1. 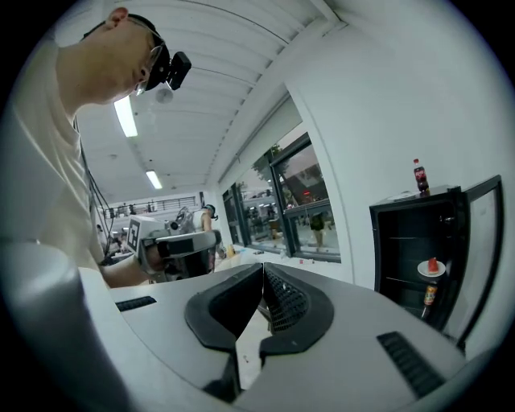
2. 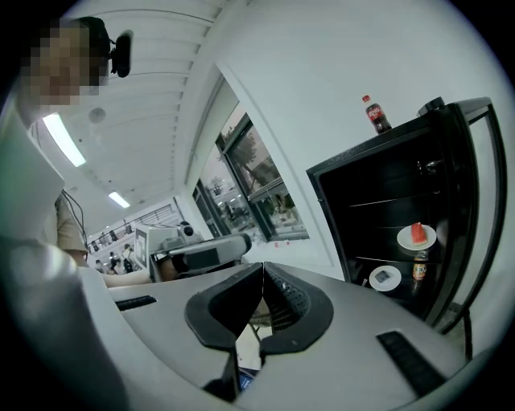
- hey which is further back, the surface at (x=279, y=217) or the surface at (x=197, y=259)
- the surface at (x=279, y=217)
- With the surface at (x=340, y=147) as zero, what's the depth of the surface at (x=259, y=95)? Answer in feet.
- 0.5 ft
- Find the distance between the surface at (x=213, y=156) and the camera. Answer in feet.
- 5.9 ft
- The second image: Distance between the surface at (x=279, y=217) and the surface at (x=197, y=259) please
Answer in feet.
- 4.8 ft
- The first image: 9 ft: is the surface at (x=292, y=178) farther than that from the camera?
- nope
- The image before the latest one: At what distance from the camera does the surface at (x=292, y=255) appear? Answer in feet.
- 5.5 ft
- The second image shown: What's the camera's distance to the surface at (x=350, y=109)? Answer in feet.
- 1.4 ft
